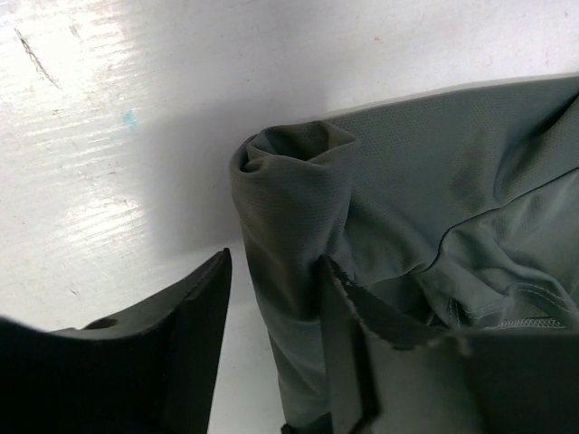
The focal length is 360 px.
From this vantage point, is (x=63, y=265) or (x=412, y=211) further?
(x=412, y=211)

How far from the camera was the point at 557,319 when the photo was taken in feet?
0.799

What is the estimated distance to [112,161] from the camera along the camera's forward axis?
0.451ft

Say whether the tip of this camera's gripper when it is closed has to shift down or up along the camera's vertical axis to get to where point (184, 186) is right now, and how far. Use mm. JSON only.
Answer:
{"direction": "up", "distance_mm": 31}

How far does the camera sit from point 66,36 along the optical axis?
0.117m

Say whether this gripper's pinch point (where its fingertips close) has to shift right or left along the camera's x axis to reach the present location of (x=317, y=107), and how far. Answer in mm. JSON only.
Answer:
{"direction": "right", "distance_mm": 18}

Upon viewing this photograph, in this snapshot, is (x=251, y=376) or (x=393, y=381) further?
(x=251, y=376)

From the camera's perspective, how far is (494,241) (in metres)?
0.208

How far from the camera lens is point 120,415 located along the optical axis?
2.38 inches

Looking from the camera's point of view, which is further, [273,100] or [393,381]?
[273,100]

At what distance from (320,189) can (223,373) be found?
0.131 metres

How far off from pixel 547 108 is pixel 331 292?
0.161 metres

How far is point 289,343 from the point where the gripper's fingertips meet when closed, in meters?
0.043

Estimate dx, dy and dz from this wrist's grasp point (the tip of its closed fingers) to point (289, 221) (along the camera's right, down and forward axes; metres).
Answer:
(0.006, -0.017, -0.014)

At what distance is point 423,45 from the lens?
15.3cm

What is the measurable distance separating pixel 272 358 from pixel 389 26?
18.2 cm

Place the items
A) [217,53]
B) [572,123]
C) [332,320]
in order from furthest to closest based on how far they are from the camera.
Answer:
[572,123], [217,53], [332,320]

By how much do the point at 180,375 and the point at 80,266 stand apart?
0.314 ft

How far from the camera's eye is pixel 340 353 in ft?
0.285

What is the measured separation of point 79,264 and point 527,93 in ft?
0.739

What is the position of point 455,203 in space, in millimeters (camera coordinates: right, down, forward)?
(91, -8, 192)

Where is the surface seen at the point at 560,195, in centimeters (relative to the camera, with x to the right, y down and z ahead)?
(15.8, -1.4, 20.3)

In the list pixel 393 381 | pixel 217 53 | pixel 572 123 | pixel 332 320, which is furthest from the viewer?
pixel 572 123

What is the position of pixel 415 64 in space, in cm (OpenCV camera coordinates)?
(5.6, -6.8, 15.5)

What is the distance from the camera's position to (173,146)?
0.141m

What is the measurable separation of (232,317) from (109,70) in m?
0.127

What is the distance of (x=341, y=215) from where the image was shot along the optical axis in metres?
0.159
